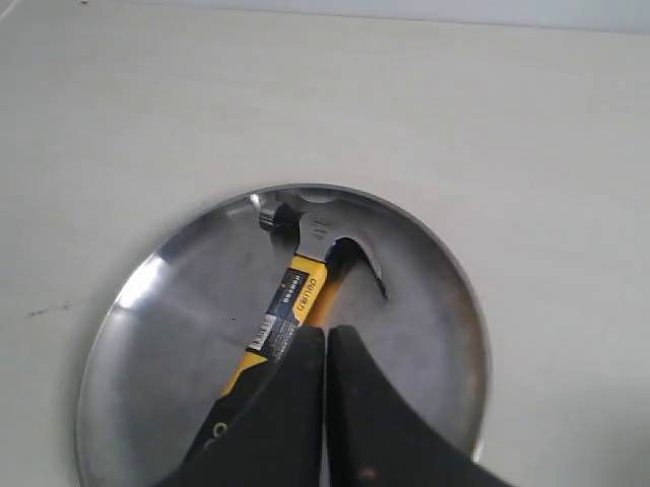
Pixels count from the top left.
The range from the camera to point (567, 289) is 30.9 cm.
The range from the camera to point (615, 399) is 27.3 cm.
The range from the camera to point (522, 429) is 27.6 cm.
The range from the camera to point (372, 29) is 47.4 cm.
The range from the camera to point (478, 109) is 39.7 cm.
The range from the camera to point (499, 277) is 32.2 cm.
